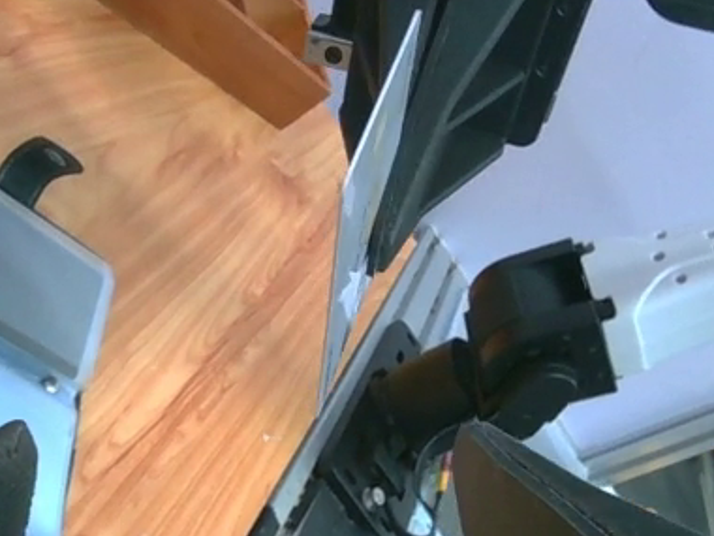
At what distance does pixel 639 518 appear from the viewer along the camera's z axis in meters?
0.10

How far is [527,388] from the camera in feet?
1.44

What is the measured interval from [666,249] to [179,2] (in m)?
0.31

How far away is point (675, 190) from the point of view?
29.71 inches

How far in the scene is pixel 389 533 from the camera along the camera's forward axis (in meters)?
0.45

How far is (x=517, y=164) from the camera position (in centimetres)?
77.9

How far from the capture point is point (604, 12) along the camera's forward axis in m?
0.72

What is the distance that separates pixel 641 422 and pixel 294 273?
0.46 metres

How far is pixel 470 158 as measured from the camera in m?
0.25

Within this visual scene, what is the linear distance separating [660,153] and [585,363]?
0.37 meters

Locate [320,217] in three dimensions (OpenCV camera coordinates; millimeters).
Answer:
(-28, -36, 595)

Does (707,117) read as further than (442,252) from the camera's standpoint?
No

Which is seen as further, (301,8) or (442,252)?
(442,252)

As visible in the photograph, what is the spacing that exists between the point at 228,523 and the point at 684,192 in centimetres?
55.4

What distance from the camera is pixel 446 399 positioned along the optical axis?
0.48 meters

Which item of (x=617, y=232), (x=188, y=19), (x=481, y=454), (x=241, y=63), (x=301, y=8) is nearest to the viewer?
(x=481, y=454)

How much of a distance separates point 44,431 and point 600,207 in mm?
606

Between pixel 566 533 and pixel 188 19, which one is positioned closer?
pixel 566 533

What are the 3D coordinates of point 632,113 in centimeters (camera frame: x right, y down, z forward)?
(23.1, -12.9, 74.0)

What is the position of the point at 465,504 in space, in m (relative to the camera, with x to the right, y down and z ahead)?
(0.019, 0.042, 0.144)

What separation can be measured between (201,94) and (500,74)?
33.4cm

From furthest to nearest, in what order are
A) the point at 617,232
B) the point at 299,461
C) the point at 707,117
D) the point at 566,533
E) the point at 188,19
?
the point at 617,232 → the point at 707,117 → the point at 188,19 → the point at 299,461 → the point at 566,533

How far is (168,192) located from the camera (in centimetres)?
44.3
